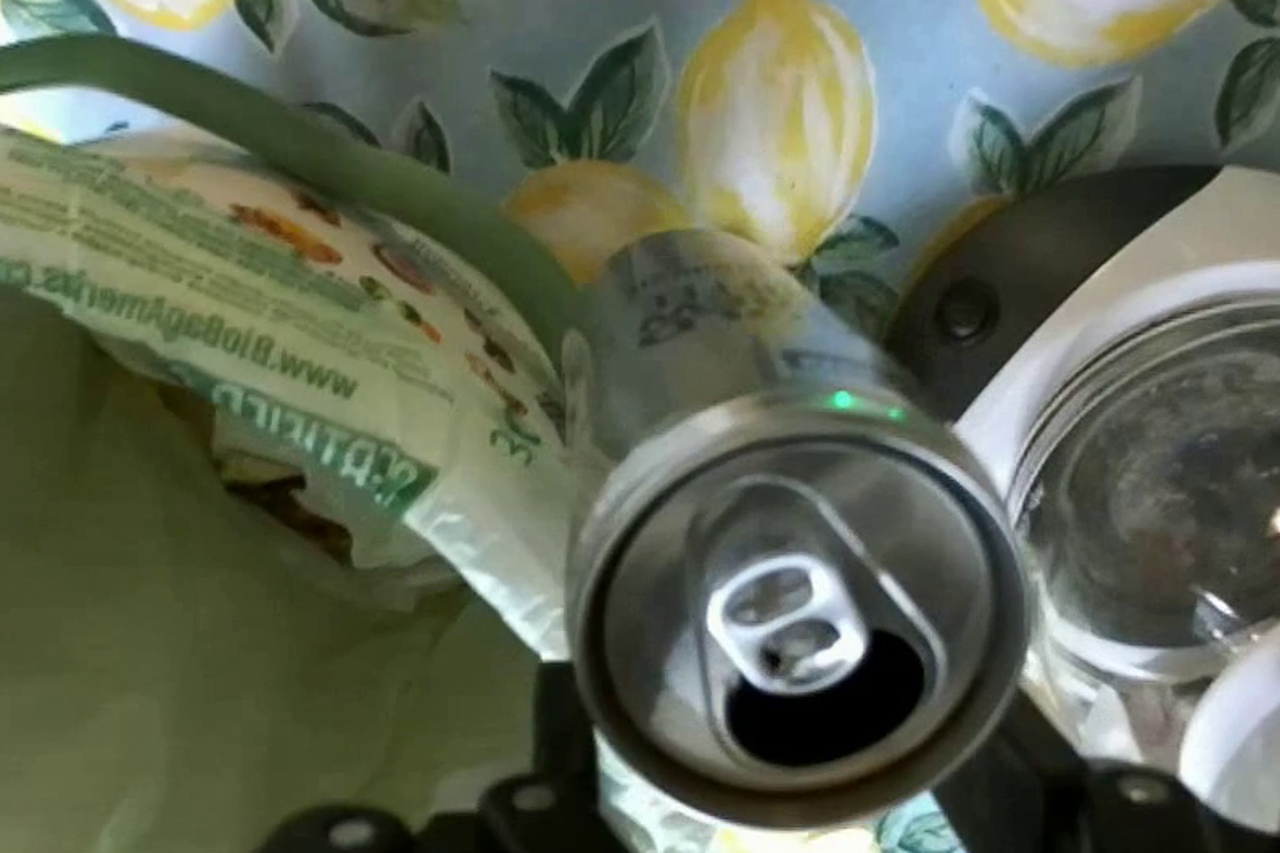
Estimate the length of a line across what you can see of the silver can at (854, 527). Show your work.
Physical span ≈ 5.0 cm
Opposite edges: (577, 531), (1007, 526)
Span in pixels = √((1007 − 577)² + (531 − 526)²) = 430 px
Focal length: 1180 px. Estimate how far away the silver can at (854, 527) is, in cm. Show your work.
Depth = focal length × physical span / span in pixels = 1180 × 5.0 / 430 = 13.7 cm
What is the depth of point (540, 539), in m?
0.274
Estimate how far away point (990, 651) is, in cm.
14.2
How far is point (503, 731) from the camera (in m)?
0.406
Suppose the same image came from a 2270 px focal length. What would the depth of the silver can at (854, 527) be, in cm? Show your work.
Depth = focal length × physical span / span in pixels = 2270 × 5.0 / 430 = 26.4 cm
